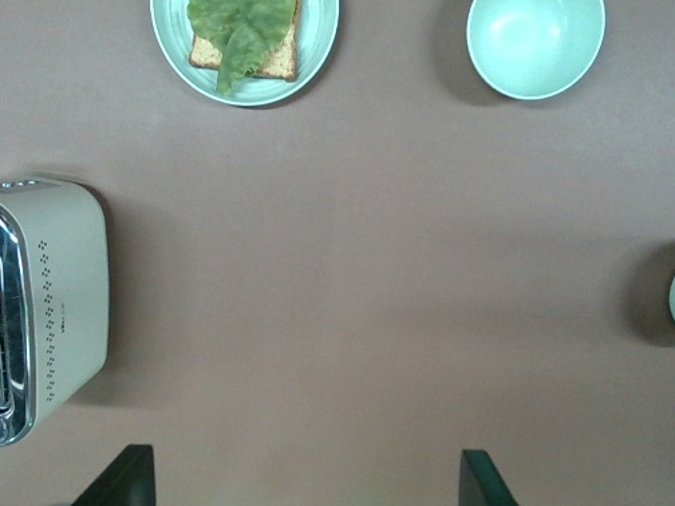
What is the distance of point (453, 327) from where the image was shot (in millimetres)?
640

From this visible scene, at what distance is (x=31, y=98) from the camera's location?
60.6 centimetres

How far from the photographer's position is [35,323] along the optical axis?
1.580ft

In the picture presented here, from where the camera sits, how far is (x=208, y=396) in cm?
67.3

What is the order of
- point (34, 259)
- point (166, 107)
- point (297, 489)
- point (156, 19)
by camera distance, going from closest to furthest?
point (34, 259) < point (156, 19) < point (166, 107) < point (297, 489)

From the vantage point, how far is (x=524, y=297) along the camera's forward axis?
0.629 metres

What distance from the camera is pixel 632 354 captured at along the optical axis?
0.637 meters

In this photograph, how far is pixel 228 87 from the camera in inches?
22.39

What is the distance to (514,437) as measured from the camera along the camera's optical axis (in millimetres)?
666

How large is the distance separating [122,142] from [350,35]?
0.288 m

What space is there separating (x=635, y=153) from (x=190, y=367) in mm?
595

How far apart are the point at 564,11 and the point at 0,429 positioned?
0.711 meters

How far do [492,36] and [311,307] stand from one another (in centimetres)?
36.6

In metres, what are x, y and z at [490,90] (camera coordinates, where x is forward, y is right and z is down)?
(0.585, 0.171, -0.181)

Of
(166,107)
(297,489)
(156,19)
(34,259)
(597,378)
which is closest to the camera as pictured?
(34,259)

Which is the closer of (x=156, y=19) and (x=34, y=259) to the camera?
(x=34, y=259)

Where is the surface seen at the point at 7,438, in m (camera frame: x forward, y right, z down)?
(0.506, -0.330, 0.185)

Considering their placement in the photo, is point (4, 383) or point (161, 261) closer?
point (4, 383)

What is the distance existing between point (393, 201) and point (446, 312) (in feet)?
0.500

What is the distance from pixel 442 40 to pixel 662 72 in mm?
244

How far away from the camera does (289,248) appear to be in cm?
62.9

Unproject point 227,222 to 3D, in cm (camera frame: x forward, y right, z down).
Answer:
(62.6, -13.2, -3.5)
